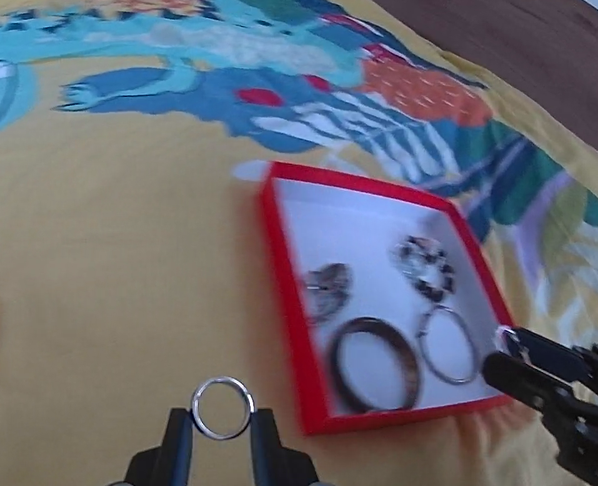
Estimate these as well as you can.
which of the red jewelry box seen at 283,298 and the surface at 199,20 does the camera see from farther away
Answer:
surface at 199,20
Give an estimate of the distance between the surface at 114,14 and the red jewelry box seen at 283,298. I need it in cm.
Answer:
70.7
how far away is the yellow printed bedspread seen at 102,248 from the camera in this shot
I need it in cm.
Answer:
23.3
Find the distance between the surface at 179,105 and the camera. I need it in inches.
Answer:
15.3
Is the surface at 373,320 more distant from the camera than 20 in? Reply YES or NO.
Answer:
NO
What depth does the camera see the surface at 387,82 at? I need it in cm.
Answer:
65.6
